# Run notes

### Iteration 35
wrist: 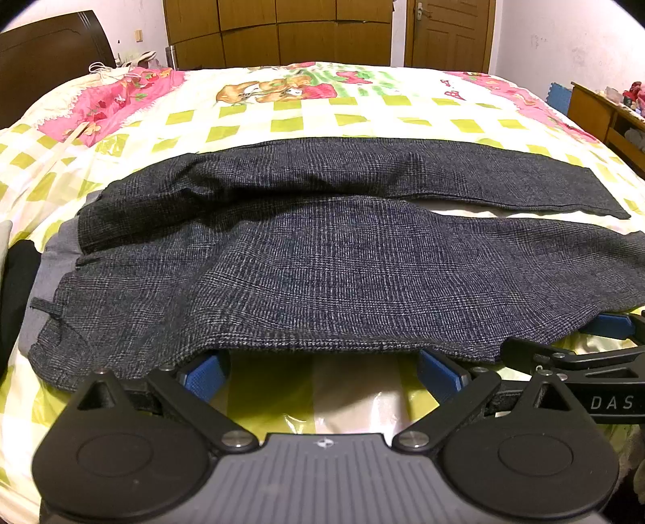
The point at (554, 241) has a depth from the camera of twenty-six centimetres.
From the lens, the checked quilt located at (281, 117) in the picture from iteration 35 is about fifty centimetres away.

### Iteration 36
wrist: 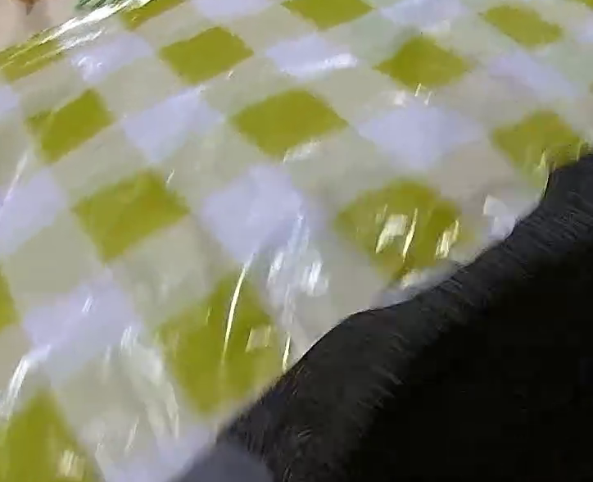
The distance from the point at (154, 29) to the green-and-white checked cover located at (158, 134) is fourteen centimetres.
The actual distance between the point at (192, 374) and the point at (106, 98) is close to twenty-four centimetres.
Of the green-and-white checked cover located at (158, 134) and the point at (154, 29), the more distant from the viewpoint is the point at (154, 29).
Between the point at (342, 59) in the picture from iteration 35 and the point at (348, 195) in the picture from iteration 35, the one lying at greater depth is the point at (342, 59) in the picture from iteration 35.

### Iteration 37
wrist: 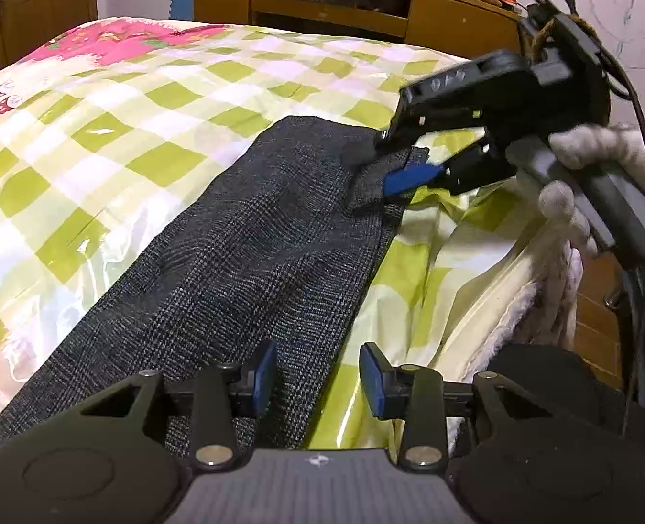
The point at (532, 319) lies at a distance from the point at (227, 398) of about twenty-three centimetres.

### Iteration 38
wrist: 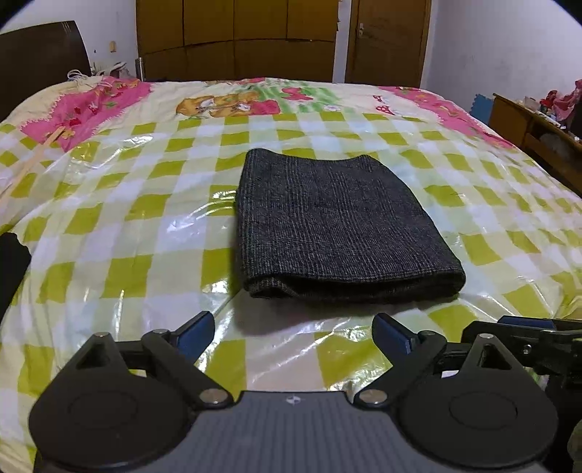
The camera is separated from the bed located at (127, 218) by thirty centimetres.
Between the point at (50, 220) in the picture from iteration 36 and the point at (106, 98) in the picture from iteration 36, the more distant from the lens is the point at (106, 98) in the picture from iteration 36.
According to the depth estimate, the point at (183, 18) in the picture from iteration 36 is forty-nine centimetres from the camera.
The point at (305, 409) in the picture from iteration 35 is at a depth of eighteen centimetres.
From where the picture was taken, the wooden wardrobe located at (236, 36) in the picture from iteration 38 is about one hundred sixty-four centimetres away.
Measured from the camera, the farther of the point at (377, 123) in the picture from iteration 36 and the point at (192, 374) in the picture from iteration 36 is the point at (377, 123) in the picture from iteration 36.
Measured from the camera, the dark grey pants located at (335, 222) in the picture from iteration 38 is twenty-seven centimetres away.
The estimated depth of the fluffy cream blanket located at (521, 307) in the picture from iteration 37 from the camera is twenty centimetres.
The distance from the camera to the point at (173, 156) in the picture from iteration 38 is forty-three centimetres.
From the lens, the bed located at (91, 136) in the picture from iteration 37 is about thirty centimetres away.
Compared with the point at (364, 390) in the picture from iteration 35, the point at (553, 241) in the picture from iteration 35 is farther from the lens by eight centimetres.
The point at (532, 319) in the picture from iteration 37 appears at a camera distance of twenty-three centimetres.
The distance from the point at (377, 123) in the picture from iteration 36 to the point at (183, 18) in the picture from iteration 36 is twenty-two centimetres.
